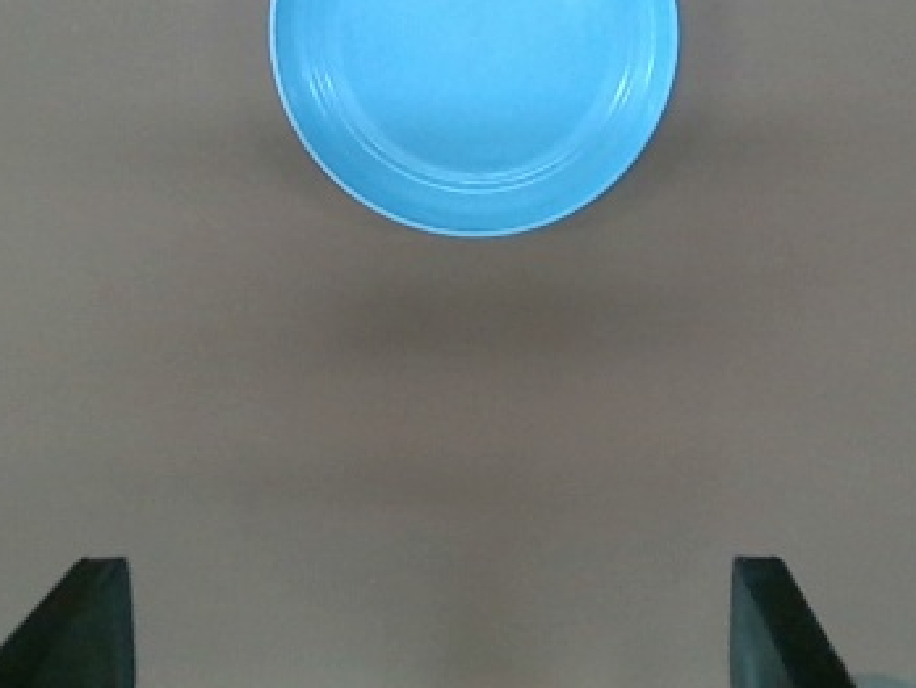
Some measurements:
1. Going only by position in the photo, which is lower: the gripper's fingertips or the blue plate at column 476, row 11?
the gripper's fingertips
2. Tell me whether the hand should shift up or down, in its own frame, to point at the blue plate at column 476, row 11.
up
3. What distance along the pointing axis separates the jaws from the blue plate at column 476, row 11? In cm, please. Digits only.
35.5
